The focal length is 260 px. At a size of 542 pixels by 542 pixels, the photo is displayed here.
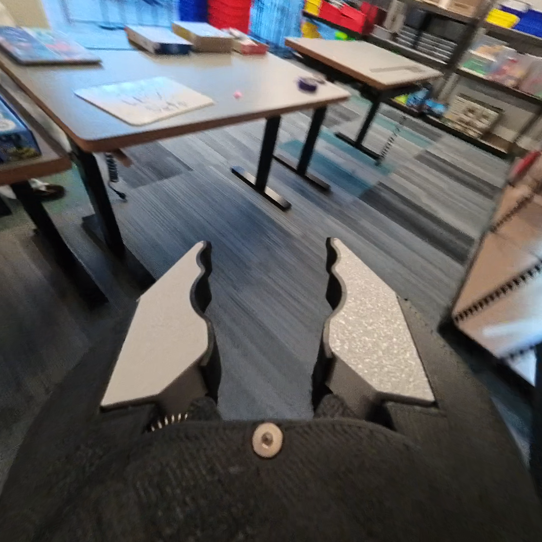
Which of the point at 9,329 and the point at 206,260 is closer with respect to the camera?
the point at 206,260

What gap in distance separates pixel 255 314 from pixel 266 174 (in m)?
1.011

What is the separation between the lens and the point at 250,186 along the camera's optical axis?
6.100 feet

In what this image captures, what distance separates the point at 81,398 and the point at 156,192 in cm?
177.3

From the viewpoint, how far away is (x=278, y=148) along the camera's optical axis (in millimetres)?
2312

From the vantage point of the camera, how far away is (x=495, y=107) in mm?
3606

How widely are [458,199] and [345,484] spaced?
309.5 centimetres

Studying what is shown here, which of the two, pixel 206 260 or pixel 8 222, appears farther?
pixel 8 222

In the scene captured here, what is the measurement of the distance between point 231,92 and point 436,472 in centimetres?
111.8

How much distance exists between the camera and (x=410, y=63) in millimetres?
2011

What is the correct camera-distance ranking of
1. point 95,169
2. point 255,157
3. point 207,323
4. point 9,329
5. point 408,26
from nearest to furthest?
point 207,323
point 95,169
point 9,329
point 255,157
point 408,26

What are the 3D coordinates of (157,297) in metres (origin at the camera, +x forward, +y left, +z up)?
(0.092, 0.041, -0.010)

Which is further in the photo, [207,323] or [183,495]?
[207,323]

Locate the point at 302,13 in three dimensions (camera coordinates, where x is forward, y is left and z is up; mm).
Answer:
(4129, -512, 4316)

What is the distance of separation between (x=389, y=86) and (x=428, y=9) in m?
3.118

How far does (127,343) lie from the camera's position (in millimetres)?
76

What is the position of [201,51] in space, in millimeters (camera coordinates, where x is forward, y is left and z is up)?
(1127, 319, 999)

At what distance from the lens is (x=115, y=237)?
1170 millimetres

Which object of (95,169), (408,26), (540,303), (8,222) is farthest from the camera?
(408,26)

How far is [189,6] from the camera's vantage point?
3.582 metres

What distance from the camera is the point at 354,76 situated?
1.442m

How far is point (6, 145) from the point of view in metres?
0.499

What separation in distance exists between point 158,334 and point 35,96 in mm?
892
